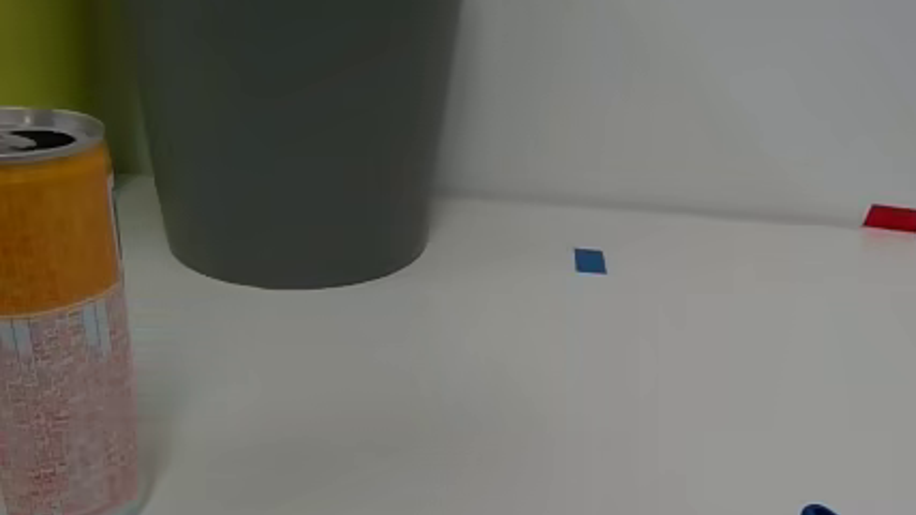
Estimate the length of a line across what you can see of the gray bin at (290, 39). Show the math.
Real span: about 16.2 cm
Edges: (130, 33), (447, 75)
Apparent span = sqrt((447 - 130)^2 + (75 - 33)^2) = 320 px
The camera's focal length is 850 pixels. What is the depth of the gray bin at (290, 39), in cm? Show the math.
Depth = focal length * real span / apparent span = 850 * 16.2 / 320 = 43.0 cm
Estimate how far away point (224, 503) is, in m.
0.30
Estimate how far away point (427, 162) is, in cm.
48.6
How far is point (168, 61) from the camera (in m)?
0.41
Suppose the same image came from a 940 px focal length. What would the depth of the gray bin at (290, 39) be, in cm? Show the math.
Depth = focal length * real span / apparent span = 940 * 16.2 / 320 = 47.6 cm
